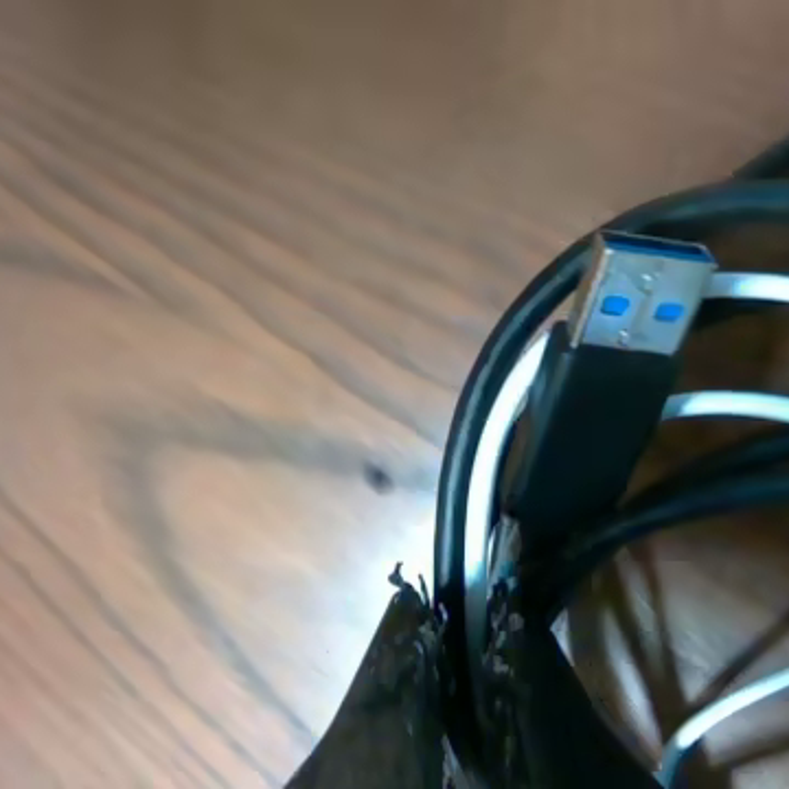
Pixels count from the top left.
(1) please estimate depth for the black USB plug near 623,329
Give it in inches. Number only.
Solution: 3.4
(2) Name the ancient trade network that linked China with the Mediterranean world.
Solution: It was the Silk Road.
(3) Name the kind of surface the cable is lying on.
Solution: A wood-grain surface
(4) To grasp the black USB plug near 623,329, what opening width is needed? Give it in inches. Number only.
Solution: 0.6
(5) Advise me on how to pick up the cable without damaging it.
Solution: Grip it by the firm plug housing rather than tugging on the thin cord.
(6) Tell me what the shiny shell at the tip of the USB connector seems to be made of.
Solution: Silvery metal
